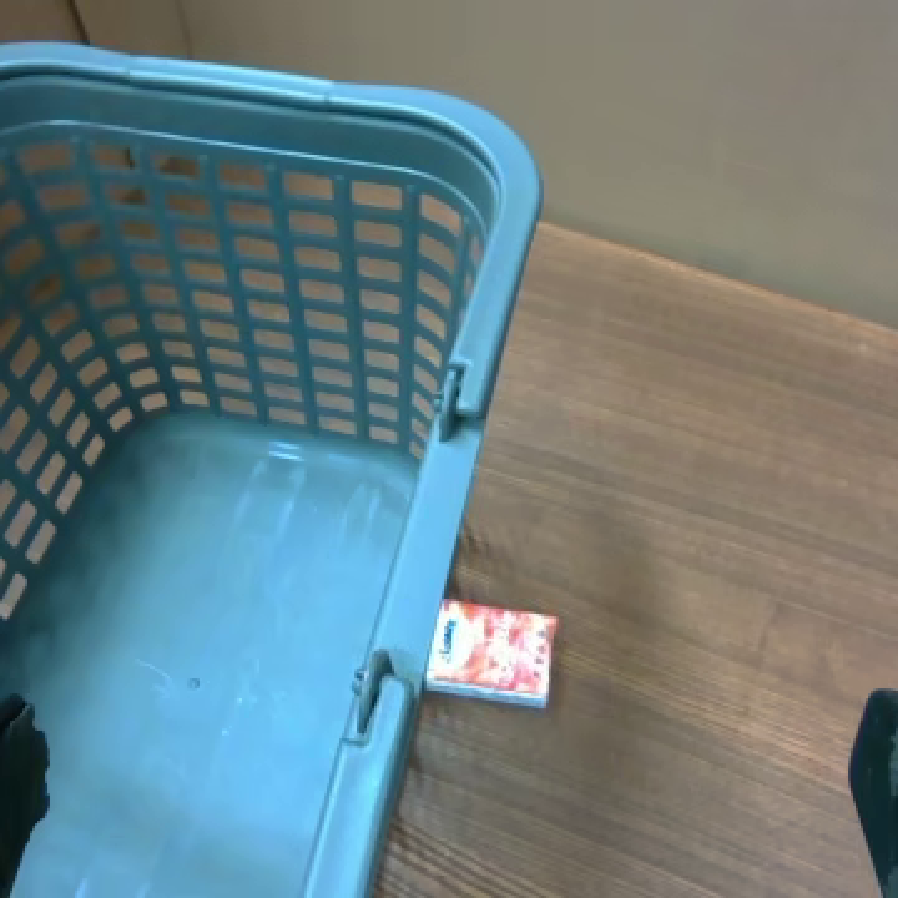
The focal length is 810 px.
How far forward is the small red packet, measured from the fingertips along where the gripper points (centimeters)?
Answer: 30.3
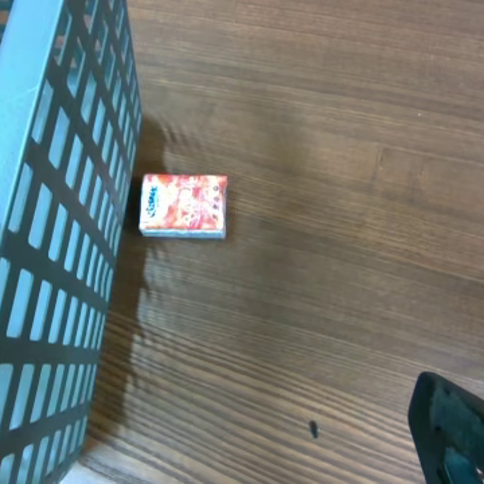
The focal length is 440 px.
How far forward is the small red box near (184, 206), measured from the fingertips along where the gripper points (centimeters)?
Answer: 27.6
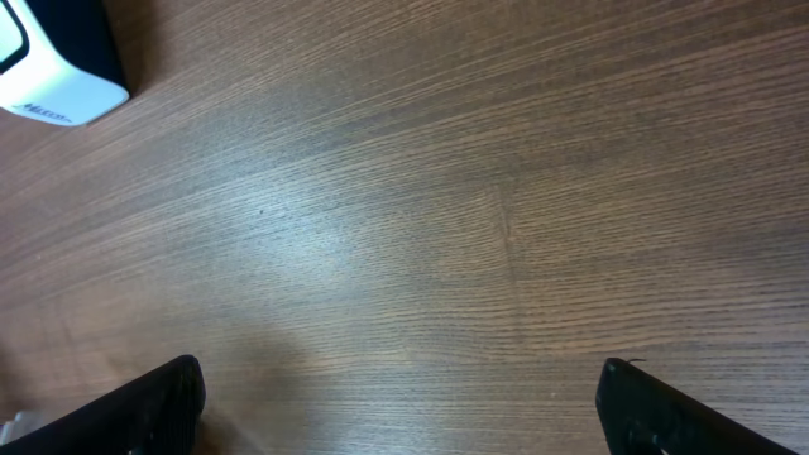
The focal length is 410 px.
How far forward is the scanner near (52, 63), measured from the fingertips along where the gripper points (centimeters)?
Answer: 22.8
